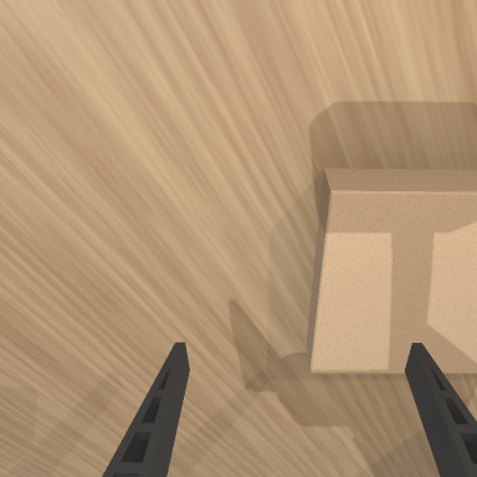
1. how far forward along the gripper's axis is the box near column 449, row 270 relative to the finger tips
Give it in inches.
1.3 in
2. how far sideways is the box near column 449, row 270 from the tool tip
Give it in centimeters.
6.9 cm to the right
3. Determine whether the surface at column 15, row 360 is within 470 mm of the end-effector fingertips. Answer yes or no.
Yes
